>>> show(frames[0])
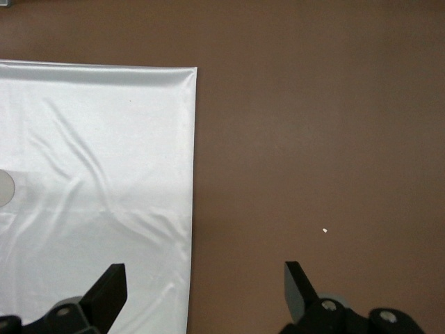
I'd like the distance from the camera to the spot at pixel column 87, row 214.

Approximately 61.4 centimeters.

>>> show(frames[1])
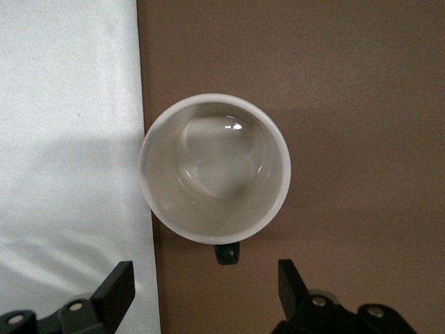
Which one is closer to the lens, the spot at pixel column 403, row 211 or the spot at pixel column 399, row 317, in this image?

The spot at pixel column 399, row 317.

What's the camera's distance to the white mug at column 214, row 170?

Approximately 25.2 centimeters.

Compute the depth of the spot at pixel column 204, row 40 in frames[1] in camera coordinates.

Approximately 23.2 centimeters.

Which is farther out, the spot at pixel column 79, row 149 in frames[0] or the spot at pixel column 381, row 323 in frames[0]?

The spot at pixel column 79, row 149 in frames[0].

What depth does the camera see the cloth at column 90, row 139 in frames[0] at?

Approximately 60.7 centimeters.

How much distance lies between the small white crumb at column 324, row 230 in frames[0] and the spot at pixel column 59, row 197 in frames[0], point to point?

Approximately 61.0 centimeters.

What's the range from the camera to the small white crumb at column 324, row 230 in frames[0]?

Approximately 60.4 centimeters.

